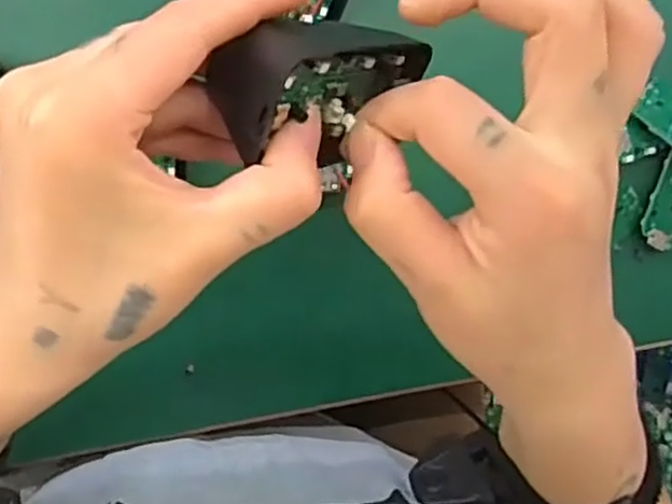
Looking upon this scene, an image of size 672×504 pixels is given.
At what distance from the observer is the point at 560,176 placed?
211 mm

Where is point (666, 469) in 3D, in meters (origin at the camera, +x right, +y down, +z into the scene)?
(0.379, 0.250, 0.904)

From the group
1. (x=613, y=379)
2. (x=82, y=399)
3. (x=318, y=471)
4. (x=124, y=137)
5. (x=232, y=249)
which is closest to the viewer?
(x=124, y=137)

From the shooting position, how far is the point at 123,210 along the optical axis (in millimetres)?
203

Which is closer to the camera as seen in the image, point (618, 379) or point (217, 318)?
point (618, 379)

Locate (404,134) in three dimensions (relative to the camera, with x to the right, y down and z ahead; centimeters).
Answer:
(2.0, -3.4, 22.3)

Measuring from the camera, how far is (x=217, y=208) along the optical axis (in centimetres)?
21.2

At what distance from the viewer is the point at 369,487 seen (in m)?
0.339

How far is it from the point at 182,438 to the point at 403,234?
0.247m

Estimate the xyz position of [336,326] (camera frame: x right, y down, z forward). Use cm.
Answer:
(0.0, 4.2, 43.3)

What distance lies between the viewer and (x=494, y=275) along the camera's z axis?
0.223 meters

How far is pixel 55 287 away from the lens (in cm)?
21.0

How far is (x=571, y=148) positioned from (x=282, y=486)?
0.686ft

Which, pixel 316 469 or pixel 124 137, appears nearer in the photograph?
pixel 124 137

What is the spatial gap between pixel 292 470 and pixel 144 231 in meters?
0.200

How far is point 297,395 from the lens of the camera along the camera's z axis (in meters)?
0.434

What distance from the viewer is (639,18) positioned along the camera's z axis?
0.218m

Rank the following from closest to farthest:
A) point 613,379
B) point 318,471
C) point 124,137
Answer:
1. point 124,137
2. point 613,379
3. point 318,471

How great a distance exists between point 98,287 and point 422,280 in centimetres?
9.5

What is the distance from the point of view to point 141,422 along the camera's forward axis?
0.422m

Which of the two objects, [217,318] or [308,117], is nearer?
[308,117]

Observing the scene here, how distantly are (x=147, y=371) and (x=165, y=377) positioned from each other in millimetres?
11

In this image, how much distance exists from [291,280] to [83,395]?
0.130m
